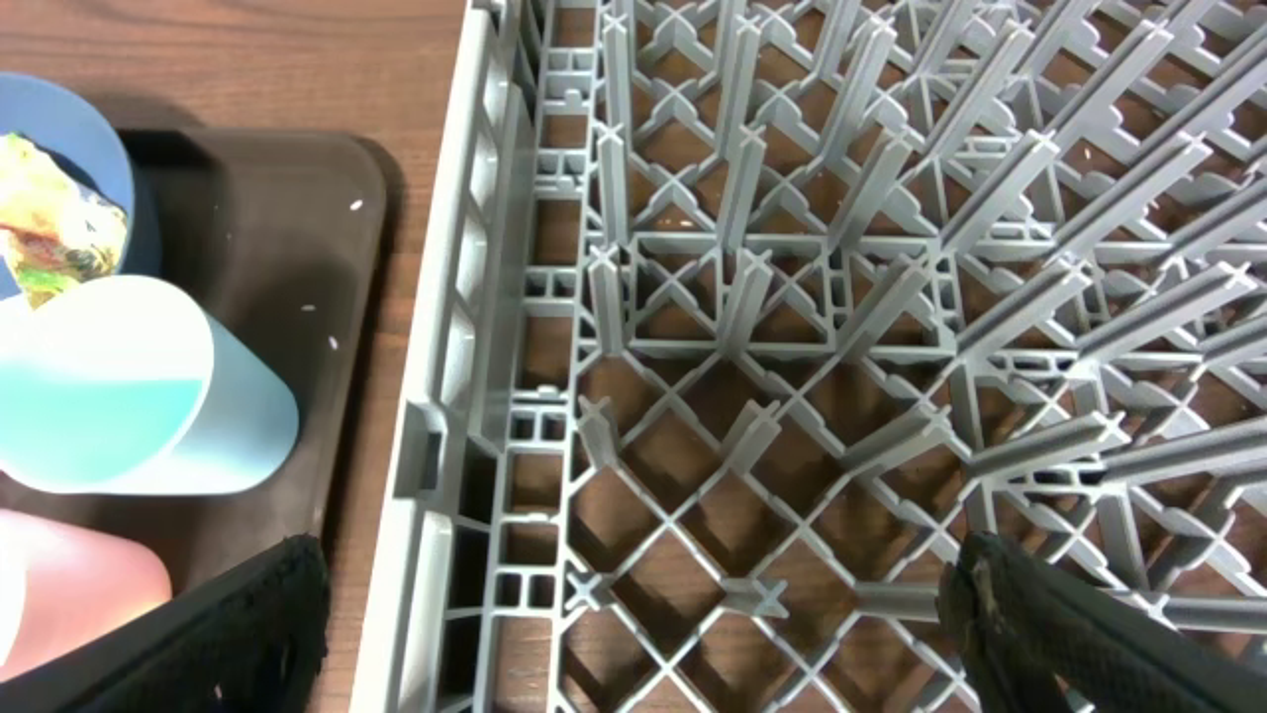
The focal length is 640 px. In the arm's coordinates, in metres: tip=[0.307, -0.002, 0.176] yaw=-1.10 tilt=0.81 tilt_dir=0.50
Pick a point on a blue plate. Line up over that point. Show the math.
Blue plate: pixel (46, 111)
Going straight down, the gripper lands at: (642, 604)
Gap right in the picture ~ -0.292 m
Gap up in the picture ~ 0.222 m
Picture right, in the arm's axes = (cos(yaw), sin(yaw)) = (cos(-1.10), sin(-1.10)) = (0.454, -0.891)
Picture up, in the arm's axes = (-sin(yaw), cos(yaw)) = (0.891, 0.454)
Move = gap right * picture right + gap up * picture up = -0.292 * (0.454, -0.891) + 0.222 * (0.891, 0.454) = (0.065, 0.361) m
New position = tip + move = (0.307, -0.002) + (0.065, 0.361) = (0.372, 0.359) m
Length of the move = sqrt(0.065**2 + 0.361**2) = 0.367 m
Lined up already (within 0.02 m)? 0.367 >= 0.02, so no
